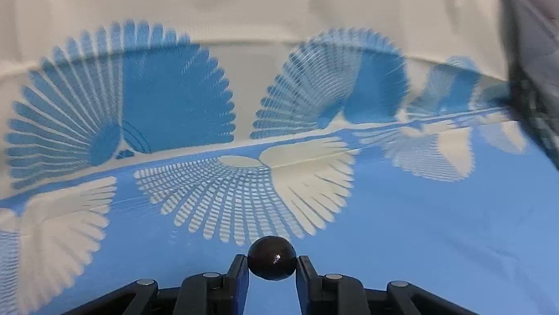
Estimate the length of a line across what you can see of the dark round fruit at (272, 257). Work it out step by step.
Actual span ≈ 2.2 cm
Edge pixels: (272, 235), (272, 280)
Apparent span = 280 - 235 = 45 px
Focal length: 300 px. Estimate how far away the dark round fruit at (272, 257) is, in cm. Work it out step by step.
Depth = focal length * actual span / apparent span = 300 * 2.2 / 45 = 14.7 cm
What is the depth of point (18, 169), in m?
0.237
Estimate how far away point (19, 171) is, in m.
0.239
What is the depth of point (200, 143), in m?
0.348
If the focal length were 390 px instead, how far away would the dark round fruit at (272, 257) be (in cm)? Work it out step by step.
Depth = focal length * actual span / apparent span = 390 * 2.2 / 45 = 19.1 cm
